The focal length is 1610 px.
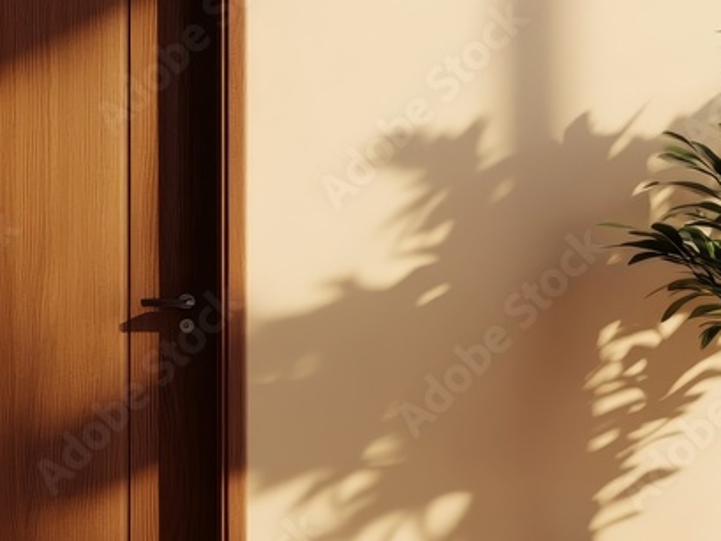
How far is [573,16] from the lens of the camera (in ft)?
14.0

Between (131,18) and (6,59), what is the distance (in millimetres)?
353

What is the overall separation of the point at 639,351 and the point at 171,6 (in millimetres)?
1551

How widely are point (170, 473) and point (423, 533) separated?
2.28ft

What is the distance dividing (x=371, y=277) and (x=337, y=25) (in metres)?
0.67

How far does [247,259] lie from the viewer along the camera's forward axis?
4.21 m

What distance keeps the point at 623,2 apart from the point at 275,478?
1.55m

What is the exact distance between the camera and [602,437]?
424 centimetres

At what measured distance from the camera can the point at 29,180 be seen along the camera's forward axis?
4279mm

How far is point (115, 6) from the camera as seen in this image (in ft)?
14.2

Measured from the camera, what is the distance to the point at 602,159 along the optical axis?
4.25 metres

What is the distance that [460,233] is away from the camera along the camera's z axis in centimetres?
424

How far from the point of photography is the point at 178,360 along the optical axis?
4.29m

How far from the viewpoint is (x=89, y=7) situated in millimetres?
4311

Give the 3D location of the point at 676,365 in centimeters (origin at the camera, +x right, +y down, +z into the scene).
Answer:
(83, 25, 424)

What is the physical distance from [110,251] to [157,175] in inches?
9.5

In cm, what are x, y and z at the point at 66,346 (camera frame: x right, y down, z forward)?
(-79, 20, 427)

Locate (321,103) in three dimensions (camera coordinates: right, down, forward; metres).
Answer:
(-0.10, -0.44, 4.23)
